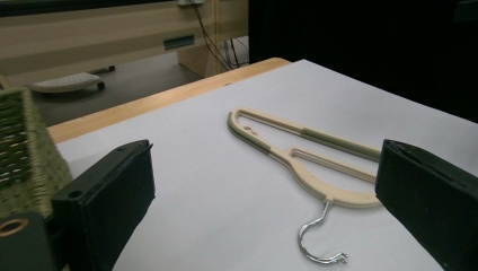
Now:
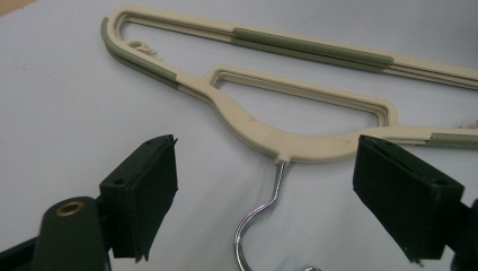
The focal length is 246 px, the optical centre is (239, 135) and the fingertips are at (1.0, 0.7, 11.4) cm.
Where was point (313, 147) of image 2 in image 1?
[347, 196]
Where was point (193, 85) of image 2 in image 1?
[279, 154]
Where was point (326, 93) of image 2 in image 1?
[355, 170]
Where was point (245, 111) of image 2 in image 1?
[308, 171]
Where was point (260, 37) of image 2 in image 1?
[319, 135]
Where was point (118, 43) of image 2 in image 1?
[237, 125]
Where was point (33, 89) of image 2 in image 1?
[189, 142]
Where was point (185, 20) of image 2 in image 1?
[275, 120]
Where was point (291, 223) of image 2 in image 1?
[331, 234]
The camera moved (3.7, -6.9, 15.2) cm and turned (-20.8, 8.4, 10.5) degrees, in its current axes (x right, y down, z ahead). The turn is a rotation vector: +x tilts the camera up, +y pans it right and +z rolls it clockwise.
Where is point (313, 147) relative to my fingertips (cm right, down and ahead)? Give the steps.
Match in image 1: (347, 196)
Lens distortion: small
Corrected for the turn = (347, 196) rotated by (20.8, -8.4, -10.5) degrees = (306, 89)
Disparity in y = 89 − 147 = -58 px
Pixels from centre = 89 − 135 = -46 px
Depth = (focal length × move down − pixels from centre × move ahead) / disparity = (246 × (-6.9) − (-46) × 15.2) / (-58) = (-1697.4 − (-699.2)) / (-58) = -998.2 / (-58) = 17.2 cm
Right of the camera = (x − centre x) × depth / focal length = (313 − 239) × 17.2 / 246 = 5.2 cm
Down from the camera = (y − centre y) × depth / focal length = (147 − 135) × 17.2 / 246 = 0.8 cm
From the fingertips = (right, down, depth) − fingertips = (5.2, 0.8, 17.2) − (1.0, 0.7, 11.4) = (4.2, 0.1, 5.8) cm
Would closing now pinch that exact spot? no
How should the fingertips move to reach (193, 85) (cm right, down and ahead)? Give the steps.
Match in image 1: (279, 154)
Lens distortion: small
Corrected for the turn = (279, 154) rotated by (20.8, -8.4, -10.5) degrees = (238, 59)
Disparity in x = 238 − 193 = 45 px
Pixels from centre = 238 − 239 = -1 px
Depth = (focal length × move right − pixels from centre × move ahead) / disparity = (246 × 3.7 − (-1) × 15.2) / 45 = (910.2 − (-15.2)) / 45 = 925.4 / 45 = 20.6 cm
Right of the camera = (x − centre x) × depth / focal length = (193 − 239) × 20.6 / 246 = -3.9 cm
Down from the camera = (y − centre y) × depth / focal length = (85 − 135) × 20.6 / 246 = -4.2 cm
From the fingertips = (right, down, depth) − fingertips = (-3.9, -4.2, 20.6) − (1.0, 0.7, 11.4) = (-4.9, -4.9, 9.2) cm
Would closing now pinch that exact spot? no
